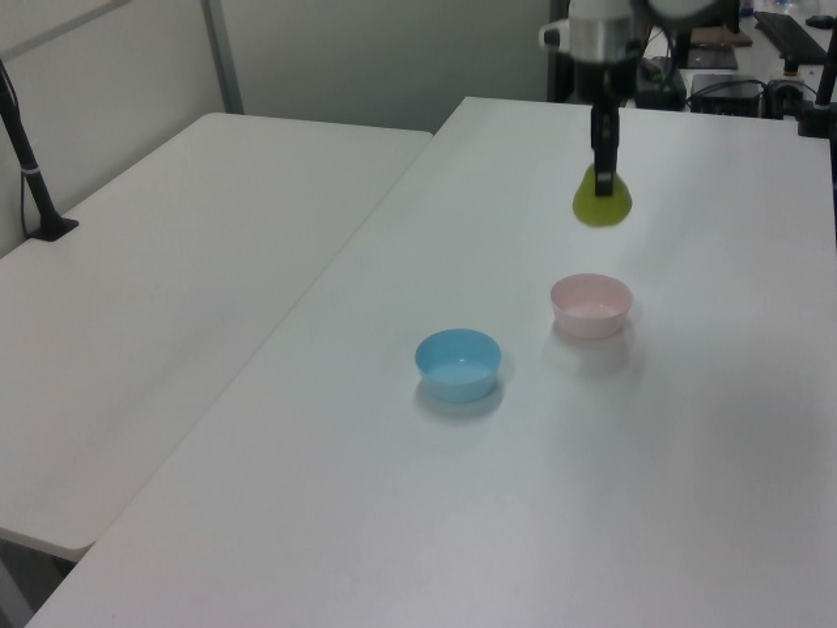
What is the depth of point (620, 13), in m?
0.899
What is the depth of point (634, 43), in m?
0.924
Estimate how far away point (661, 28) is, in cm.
82.6
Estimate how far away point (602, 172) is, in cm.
99.5
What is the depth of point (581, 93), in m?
0.973
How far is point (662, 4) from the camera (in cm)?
79.5
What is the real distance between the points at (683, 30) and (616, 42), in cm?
10.7
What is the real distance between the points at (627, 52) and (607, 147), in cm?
10.9
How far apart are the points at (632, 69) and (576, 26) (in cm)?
8.7
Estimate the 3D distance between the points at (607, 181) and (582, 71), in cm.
14.4
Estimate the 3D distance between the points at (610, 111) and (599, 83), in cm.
3.8
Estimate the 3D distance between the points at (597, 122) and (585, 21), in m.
0.121
